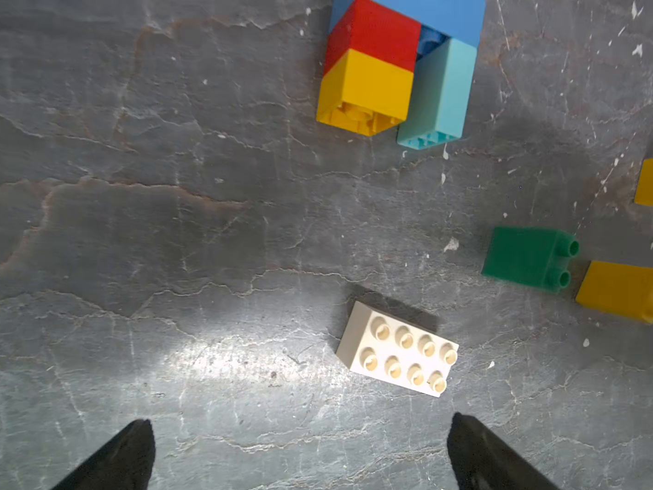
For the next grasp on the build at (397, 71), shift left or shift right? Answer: Going by the photo, right.
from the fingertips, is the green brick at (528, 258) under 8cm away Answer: No.
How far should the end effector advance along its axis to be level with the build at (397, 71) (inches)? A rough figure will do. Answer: Roughly 4in ahead of the tips.
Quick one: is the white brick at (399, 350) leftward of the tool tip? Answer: No.
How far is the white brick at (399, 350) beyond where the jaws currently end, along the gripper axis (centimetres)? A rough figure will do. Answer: Around 7cm forward.
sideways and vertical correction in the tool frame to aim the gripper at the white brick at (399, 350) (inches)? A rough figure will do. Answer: Shift 2in right and 1in down.
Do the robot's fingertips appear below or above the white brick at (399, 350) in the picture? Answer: The robot's fingertips appear below the white brick at (399, 350) in the picture.
